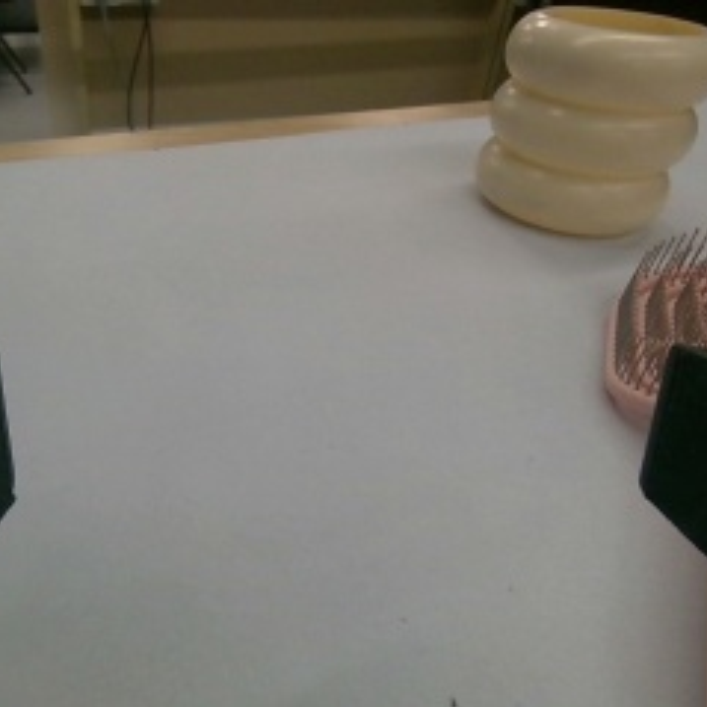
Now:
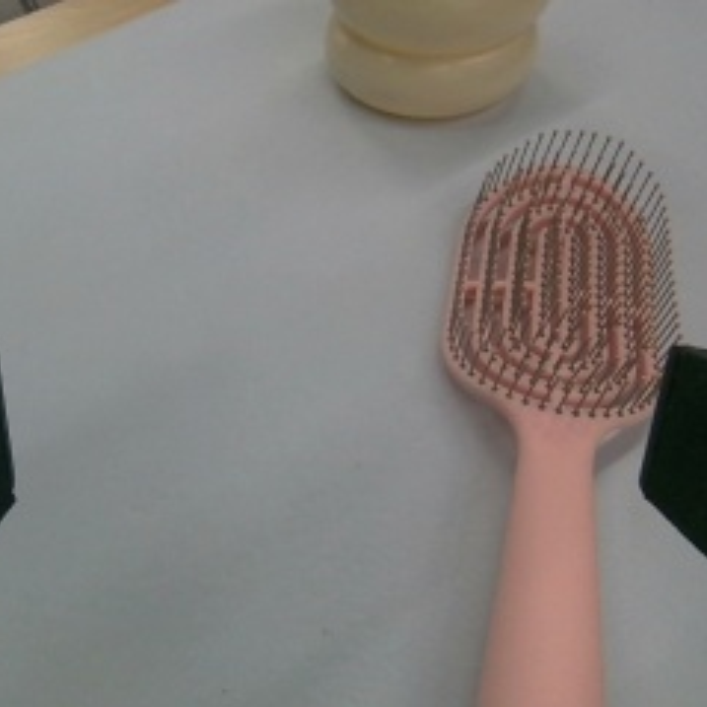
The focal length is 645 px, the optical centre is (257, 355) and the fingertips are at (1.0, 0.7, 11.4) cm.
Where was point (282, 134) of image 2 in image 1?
[431, 227]
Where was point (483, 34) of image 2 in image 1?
[628, 163]
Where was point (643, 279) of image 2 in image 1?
out of view
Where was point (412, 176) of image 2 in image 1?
[555, 271]
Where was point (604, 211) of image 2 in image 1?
out of view
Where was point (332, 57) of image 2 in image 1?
[481, 176]
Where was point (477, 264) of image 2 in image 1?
[637, 326]
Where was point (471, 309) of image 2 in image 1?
[635, 359]
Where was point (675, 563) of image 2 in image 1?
out of view
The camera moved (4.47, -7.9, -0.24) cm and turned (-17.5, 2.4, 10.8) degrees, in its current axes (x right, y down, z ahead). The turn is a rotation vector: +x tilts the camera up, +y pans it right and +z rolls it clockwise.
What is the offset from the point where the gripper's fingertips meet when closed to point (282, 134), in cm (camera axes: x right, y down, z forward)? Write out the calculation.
Same point in image 1: (431, 227)
Lens distortion: small
With the camera's turn undone = (431, 227) rotated by (17.5, -2.4, -10.8) degrees = (372, -28)
Parallax in y = -28 − 134 = -162 px
Pixels from centre = -28 − 355 = -383 px
Depth = (focal length × move down − pixels from centre × move ahead) / parallax = (645 × (-7.9) − (-383) × (-0.24)) / (-162) = (-5095.5 − 91.92) / (-162) = -5187.42 / (-162) = 32.0 cm
Right of the camera = (x − centre x) × depth / focal length = (282 − 257) × 32.0 / 645 = 1.2 cm
Down from the camera = (y − centre y) × depth / focal length = (134 − 355) × 32.0 / 645 = -11.0 cm
From the fingertips = (right, down, depth) − fingertips = (1.2, -11.0, 32.0) − (1.0, 0.7, 11.4) = (0.2, -11.7, 20.6) cm
Between the fingers? no
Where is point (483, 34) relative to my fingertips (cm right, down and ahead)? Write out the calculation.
Same point in image 1: (628, 163)
Lens distortion: small
With the camera's turn undone = (628, 163) rotated by (17.5, -2.4, -10.8) degrees = (585, -152)
Parallax in y = -152 − 34 = -186 px
Pixels from centre = -152 − 355 = -507 px
Depth = (focal length × move down − pixels from centre × move ahead) / parallax = (645 × (-7.9) − (-507) × (-0.24)) / (-186) = (-5095.5 − 121.68) / (-186) = -5217.18 / (-186) = 28.0 cm
Right of the camera ≈ 9.9 cm
Down from the camera ≈ -14.1 cm
From the fingertips = (right, down, depth) − fingertips = (9.9, -14.1, 28.0) − (1.0, 0.7, 11.4) = (8.9, -14.8, 16.6) cm
Between the fingers? no
